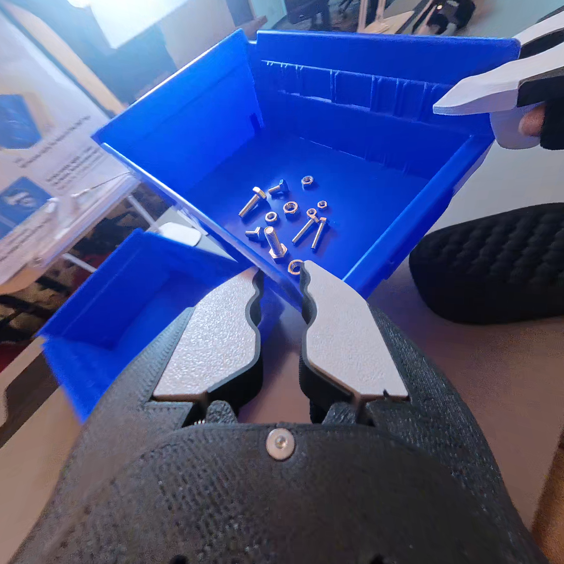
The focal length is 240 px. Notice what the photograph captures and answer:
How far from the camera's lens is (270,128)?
33.1cm

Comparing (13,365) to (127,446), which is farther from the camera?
(13,365)

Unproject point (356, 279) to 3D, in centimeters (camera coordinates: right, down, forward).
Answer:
(4.3, -0.1, 13.8)

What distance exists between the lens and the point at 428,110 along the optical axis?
193mm

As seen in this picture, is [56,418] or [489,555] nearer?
[489,555]

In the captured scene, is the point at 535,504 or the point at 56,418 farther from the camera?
the point at 56,418

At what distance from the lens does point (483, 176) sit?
33.4cm

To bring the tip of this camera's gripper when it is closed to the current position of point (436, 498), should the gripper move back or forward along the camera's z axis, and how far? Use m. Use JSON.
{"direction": "back", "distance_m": 0.102}

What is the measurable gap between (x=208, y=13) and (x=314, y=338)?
4442 millimetres

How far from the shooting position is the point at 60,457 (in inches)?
13.39

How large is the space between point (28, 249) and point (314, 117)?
0.424 metres

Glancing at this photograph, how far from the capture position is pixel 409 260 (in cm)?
29.9

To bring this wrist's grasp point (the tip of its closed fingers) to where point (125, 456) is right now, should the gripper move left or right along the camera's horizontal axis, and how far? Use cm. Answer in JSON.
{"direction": "left", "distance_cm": 3.3}

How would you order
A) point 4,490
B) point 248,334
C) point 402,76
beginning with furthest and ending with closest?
point 4,490 → point 402,76 → point 248,334

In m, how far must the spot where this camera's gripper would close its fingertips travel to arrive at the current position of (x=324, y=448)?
0.105

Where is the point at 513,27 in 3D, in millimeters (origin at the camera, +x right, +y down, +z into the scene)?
(544, -599, 556)

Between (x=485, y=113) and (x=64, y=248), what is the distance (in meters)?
0.517

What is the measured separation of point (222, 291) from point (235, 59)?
319 millimetres

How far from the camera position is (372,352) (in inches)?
2.96

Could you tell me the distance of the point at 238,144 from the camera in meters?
0.329

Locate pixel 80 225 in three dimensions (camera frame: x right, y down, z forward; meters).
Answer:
(-0.303, -0.085, 0.355)

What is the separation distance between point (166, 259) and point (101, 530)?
45.5 centimetres

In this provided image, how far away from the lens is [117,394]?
0.063 m

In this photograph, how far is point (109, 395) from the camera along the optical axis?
0.062 m

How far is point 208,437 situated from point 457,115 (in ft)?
0.843

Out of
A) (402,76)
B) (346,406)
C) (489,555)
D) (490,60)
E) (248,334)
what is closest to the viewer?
(489,555)

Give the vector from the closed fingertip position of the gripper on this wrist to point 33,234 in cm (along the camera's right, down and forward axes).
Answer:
(-35.3, -5.8, 19.2)
